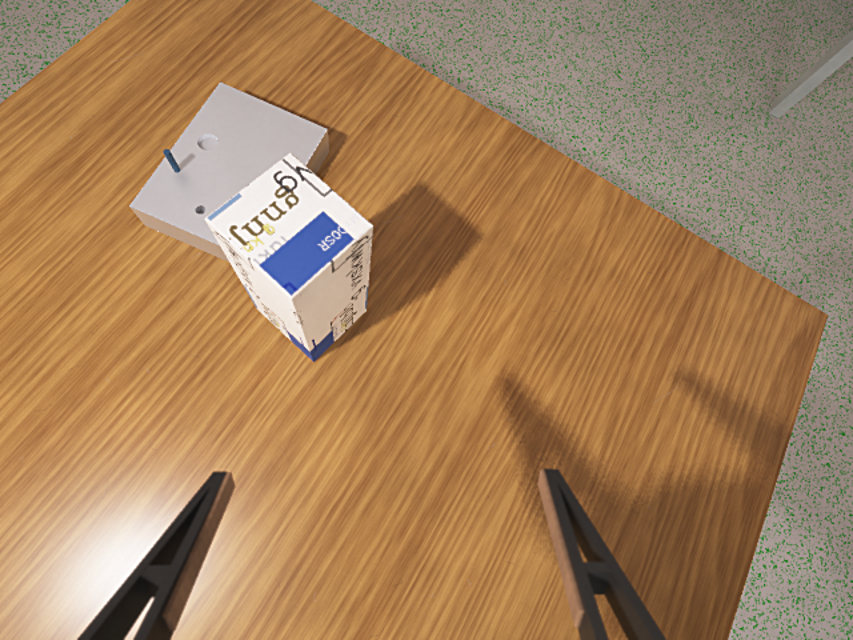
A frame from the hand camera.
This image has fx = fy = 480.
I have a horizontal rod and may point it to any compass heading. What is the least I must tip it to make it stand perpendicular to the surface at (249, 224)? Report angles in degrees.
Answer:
90
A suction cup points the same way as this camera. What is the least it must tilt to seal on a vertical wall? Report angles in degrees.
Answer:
71
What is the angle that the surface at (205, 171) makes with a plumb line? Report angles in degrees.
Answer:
90
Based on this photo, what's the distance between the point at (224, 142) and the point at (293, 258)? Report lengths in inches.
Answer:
6.9
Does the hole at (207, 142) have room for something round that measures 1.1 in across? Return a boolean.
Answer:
False
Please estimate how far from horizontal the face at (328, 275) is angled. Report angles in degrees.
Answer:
89
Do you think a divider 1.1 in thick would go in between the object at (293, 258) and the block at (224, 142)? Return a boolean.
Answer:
False
